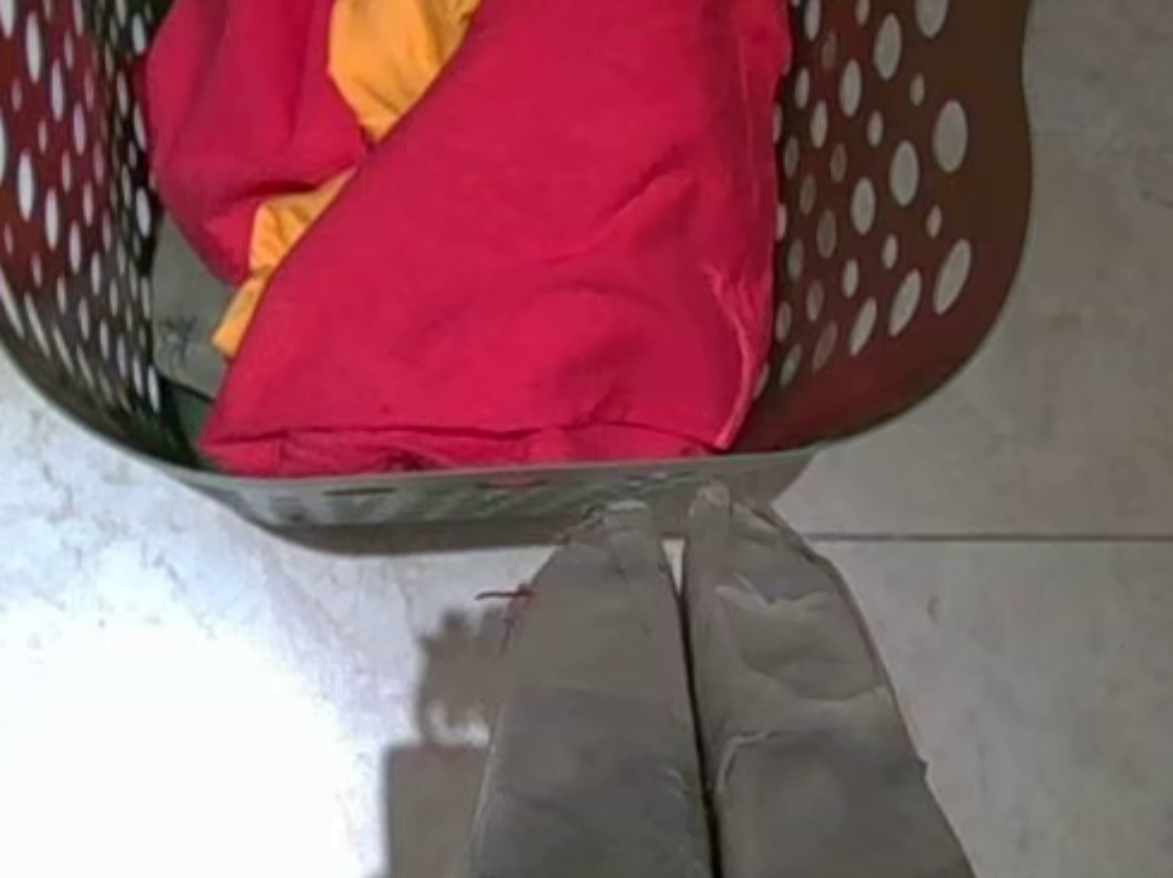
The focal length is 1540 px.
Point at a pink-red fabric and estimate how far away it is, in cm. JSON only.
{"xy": [513, 312], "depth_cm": 53.4}
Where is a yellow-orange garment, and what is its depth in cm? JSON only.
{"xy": [398, 20], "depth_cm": 56.9}
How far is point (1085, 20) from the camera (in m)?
0.782
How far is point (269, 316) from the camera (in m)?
0.542
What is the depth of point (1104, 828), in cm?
73.5
